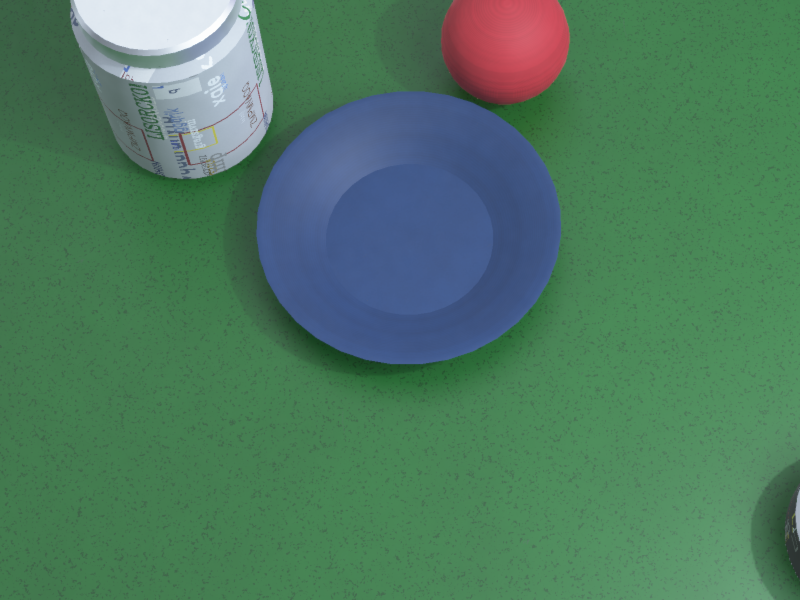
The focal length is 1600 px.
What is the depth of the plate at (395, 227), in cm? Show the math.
True size ≈ 15.2 cm
Edges: (257, 227), (560, 227)
Size in pixels = 560 - 257 = 303 px
Distance from the camera = focal length * true size / size in pixels = 1600 * 15.2 / 303 = 80.3 cm
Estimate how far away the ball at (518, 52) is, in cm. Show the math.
True size ≈ 6.4 cm
Edges: (442, 52), (567, 52)
Size in pixels = 567 - 442 = 125 px
Distance from the camera = focal length * true size / size in pixels = 1600 * 6.4 / 125 = 81.9 cm
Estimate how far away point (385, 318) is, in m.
0.798
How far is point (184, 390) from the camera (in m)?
0.792
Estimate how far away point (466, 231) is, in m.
0.818
